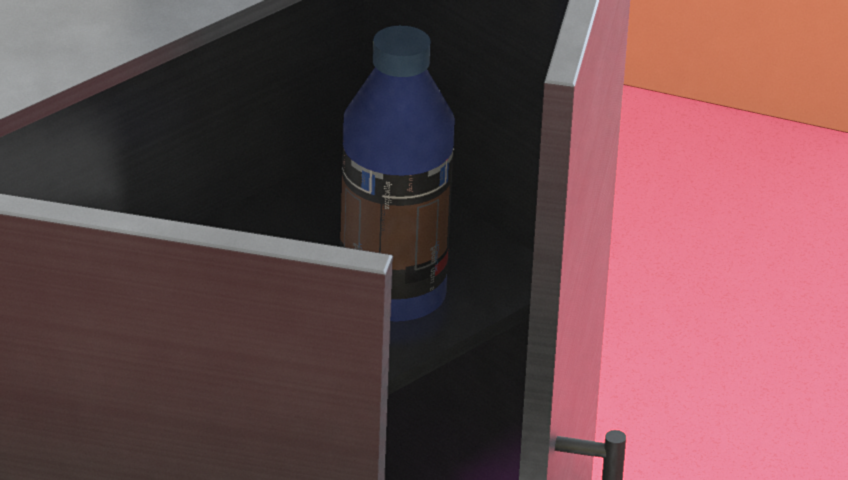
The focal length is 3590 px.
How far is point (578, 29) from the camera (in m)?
1.70
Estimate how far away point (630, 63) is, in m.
3.77
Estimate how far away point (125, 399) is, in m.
1.60
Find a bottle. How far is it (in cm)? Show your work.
Location: (400, 171)
Edges: (342, 171), (451, 175)
Span in the image = √((451 - 342)² + (175 - 171)²) = 109 px
Real span ≈ 5.9 cm
Depth = focal length × real span / span in the image = 3590 × 5.9 / 109 = 194.3 cm
